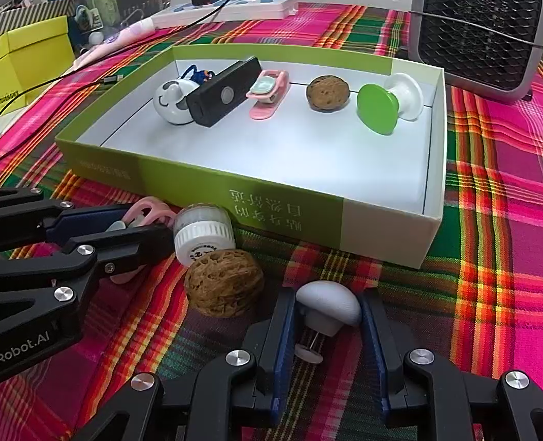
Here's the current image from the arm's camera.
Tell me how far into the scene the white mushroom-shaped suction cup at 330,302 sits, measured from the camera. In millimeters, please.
106
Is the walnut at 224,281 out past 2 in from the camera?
yes
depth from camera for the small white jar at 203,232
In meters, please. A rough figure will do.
0.13
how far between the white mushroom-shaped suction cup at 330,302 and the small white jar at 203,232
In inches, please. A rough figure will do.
2
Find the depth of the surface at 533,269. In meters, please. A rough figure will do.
0.12
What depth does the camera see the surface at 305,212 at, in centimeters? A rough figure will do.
13
